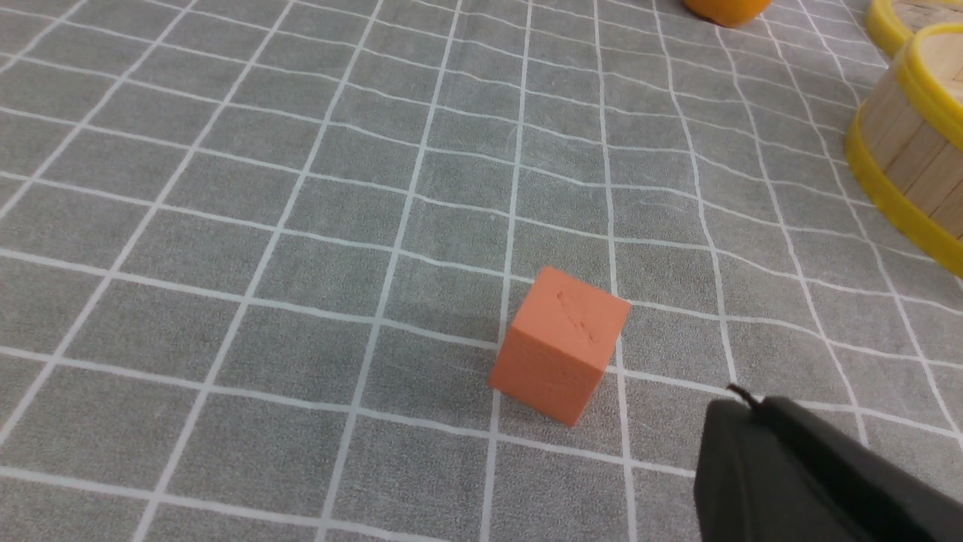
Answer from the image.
> Not the length, the width: how wide is the orange block at pixel [561, 345]? A rough figure will do.
about 33 mm
> Along the viewing direction, how far away is the orange block at pixel [561, 345]? A rough figure will do.
about 217 mm
> What is the longest dimension of the orange block at pixel [561, 345]? A rough figure will do.
about 47 mm
